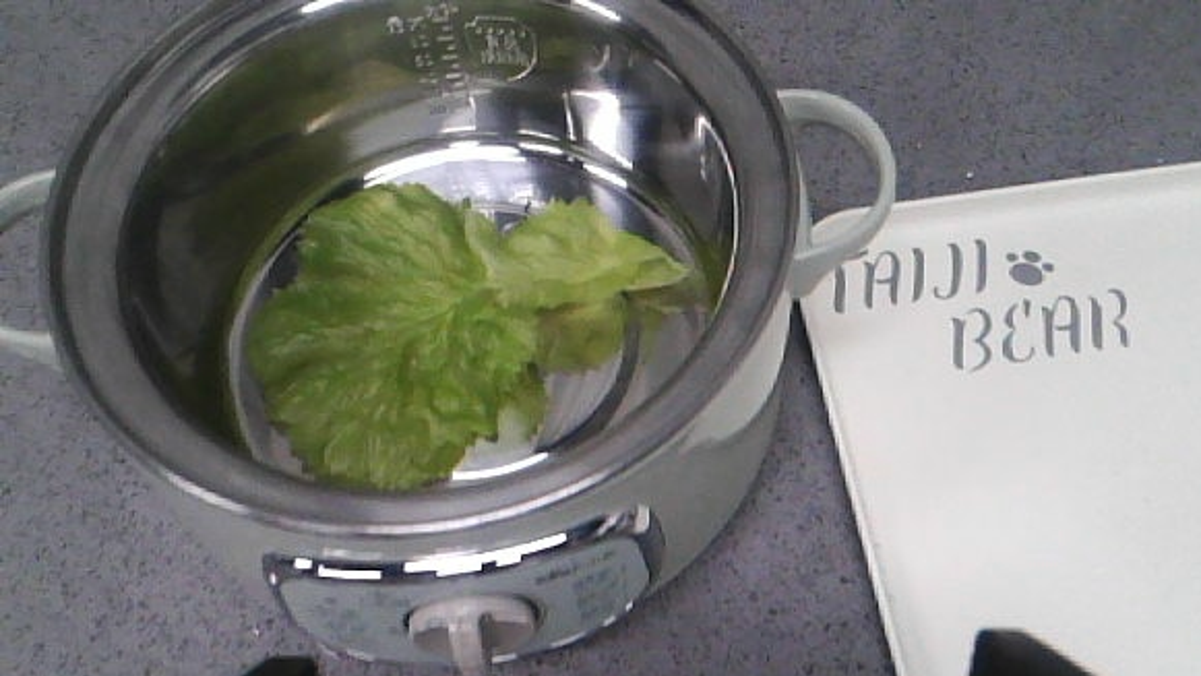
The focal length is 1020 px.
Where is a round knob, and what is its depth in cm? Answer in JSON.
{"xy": [466, 629], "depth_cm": 30.0}
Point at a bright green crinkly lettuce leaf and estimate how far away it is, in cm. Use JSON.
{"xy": [420, 325], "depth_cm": 38.0}
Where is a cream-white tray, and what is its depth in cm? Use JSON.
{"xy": [1071, 371], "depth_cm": 44.1}
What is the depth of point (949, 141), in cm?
50.6
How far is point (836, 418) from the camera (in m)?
0.42
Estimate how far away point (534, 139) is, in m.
0.42
